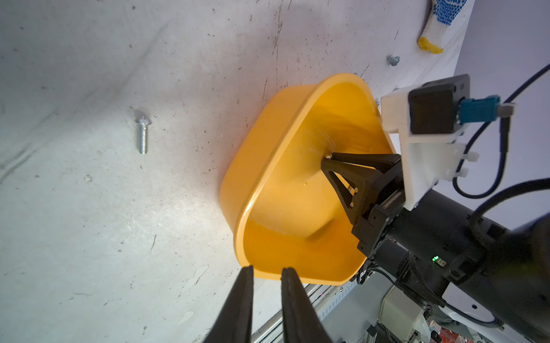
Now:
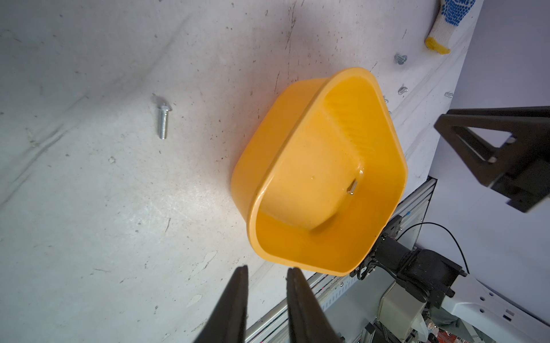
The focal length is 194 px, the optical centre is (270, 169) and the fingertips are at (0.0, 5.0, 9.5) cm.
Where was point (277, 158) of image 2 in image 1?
[263, 172]
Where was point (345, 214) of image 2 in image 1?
[341, 220]
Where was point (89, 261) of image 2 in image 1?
[67, 285]
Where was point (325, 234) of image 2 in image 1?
[321, 241]
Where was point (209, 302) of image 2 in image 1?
[202, 318]
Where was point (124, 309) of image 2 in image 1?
[109, 332]
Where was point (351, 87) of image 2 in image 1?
[340, 93]
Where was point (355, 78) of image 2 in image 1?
[344, 84]
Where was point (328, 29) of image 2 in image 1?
[317, 33]
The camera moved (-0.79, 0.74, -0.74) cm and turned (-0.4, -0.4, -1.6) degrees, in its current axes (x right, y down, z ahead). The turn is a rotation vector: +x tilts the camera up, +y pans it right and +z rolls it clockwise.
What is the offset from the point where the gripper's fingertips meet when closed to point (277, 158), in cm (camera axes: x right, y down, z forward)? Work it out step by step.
Same point in image 1: (263, 172)
Lens distortion: small
Corrected for the turn = (263, 172) rotated by (0.4, 0.4, 1.6) degrees = (264, 170)
Shift in x = 264 - 277 = -13 px
Pixels from centre = 264 - 270 = -6 px
Depth = (focal length × move right - pixels from centre × move ahead) / shift = (194 × (-0.79) - (-6) × (-0.74)) / (-13) = (-153.26 - 4.44) / (-13) = -157.7 / (-13) = 12.1 cm
Right of the camera = (x - centre x) × depth / focal length = (277 - 270) × 12.1 / 194 = 0.4 cm
Down from the camera = (y - centre y) × depth / focal length = (158 - 169) × 12.1 / 194 = -0.7 cm
Offset = (right, down, depth) - fingertips = (0.4, -0.7, 12.1) - (0.0, 5.0, 9.5) = (0.4, -5.7, 2.6) cm
If I closed now, would that point be between the fingertips? no
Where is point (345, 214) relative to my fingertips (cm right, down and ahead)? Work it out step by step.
Same point in image 1: (341, 220)
Lens distortion: small
Corrected for the turn = (341, 220) rotated by (0.4, 0.4, 1.6) degrees = (341, 221)
Shift in y = 221 - 214 = 7 px, too small to triangulate
Depth by eye ≈ 32.1 cm
Right of the camera ≈ 12.4 cm
Down from the camera ≈ 7.1 cm
Offset = (right, down, depth) - fingertips = (12.4, 7.1, 32.1) - (0.0, 5.0, 9.5) = (12.4, 2.1, 22.6) cm
If I closed now, would that point be between the fingertips? no
